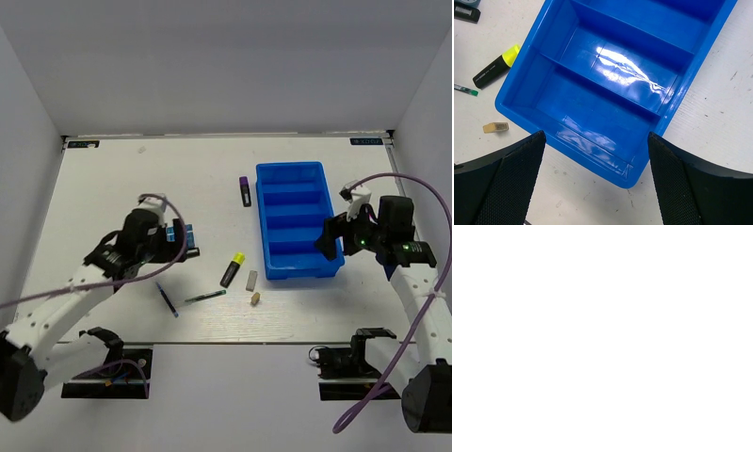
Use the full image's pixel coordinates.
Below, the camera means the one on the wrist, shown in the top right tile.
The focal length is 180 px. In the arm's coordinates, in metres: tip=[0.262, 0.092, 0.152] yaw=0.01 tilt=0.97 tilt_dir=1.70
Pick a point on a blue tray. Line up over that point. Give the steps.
Blue tray: pixel (594, 112)
Spot straight below the gripper: (614, 132)
Offset right in the image ≈ -0.031 m
Offset up in the image ≈ 0.030 m
Image right, in the arm's axes = (cos(yaw), sin(yaw)) = (cos(0.01), sin(0.01)) = (1.000, 0.010)
Image up, in the arm's axes = (-sin(yaw), cos(yaw)) = (-0.010, 1.000)
Move = offset right × image right + offset up × image up = -0.031 × (1.000, 0.010) + 0.030 × (-0.010, 1.000) = (-0.031, 0.030) m
Target = tip + move = (0.262, 0.092) + (-0.031, 0.030) = (0.231, 0.122) m
Length of the move = √((-0.031)² + 0.030²) = 0.043 m
Lined up to begin with (within 0.02 m)? 0.043 ≥ 0.02, so no
